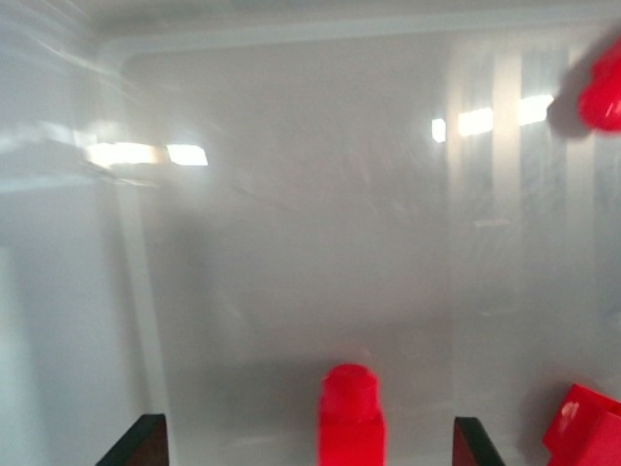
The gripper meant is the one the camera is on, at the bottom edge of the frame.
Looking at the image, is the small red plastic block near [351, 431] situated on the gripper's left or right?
Right

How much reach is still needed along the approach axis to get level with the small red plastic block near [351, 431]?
5.5 cm

